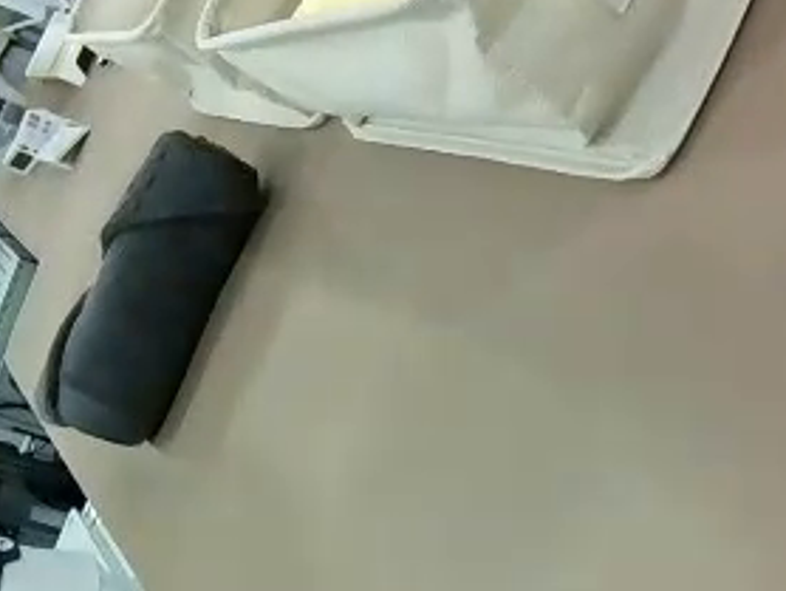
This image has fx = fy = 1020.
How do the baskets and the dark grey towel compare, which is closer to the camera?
baskets
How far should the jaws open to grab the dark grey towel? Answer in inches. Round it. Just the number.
3
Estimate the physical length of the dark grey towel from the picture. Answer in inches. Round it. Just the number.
8
